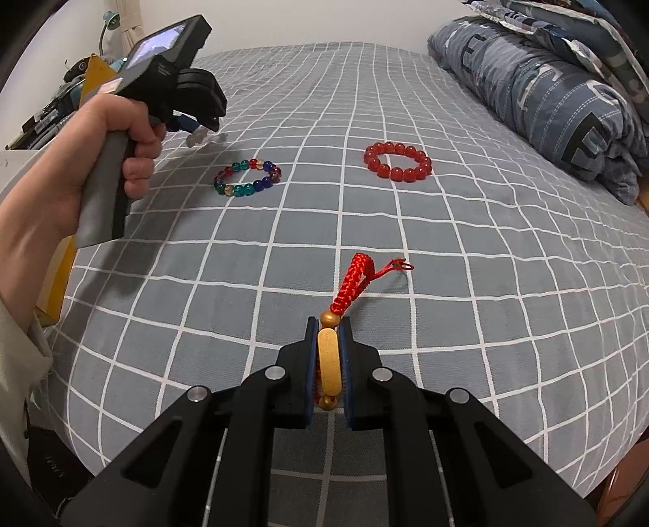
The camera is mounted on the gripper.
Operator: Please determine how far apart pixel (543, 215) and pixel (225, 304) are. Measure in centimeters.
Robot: 32.2 centimeters
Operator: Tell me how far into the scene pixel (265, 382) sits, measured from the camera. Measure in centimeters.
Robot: 6.7 centimeters
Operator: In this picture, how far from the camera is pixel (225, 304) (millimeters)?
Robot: 148 millimeters
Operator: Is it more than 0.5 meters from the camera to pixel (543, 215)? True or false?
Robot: false
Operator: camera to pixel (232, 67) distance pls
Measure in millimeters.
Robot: 675 millimeters
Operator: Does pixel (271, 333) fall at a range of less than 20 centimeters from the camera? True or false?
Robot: true
